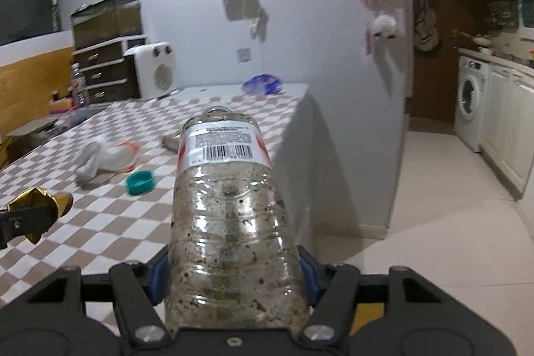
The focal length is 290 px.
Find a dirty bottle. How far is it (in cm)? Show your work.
Location: (227, 205)
Edge pixels: (171, 218), (288, 220)
Apparent size = sqrt((288 - 171)**2 + (220 - 218)**2) = 117 px
Physical size ~ 5.1 cm
Depth = focal length * physical size / apparent size = 290 * 5.1 / 117 = 12.6 cm
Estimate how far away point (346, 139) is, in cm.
116.7
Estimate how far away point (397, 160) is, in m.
1.13
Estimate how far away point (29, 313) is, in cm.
5.3
